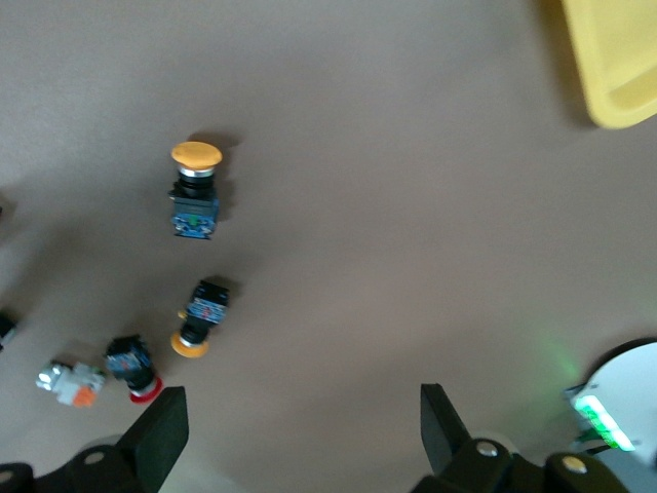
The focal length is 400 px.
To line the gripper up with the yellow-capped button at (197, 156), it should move ninety-four millimetres left and one hundred fourteen millimetres up.
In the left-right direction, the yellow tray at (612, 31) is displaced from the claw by two hundred forty-one millimetres right.
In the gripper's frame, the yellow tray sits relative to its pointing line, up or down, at two hundred sixteen millimetres up.
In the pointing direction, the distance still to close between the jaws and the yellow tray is one hundred seventy-nine millimetres.
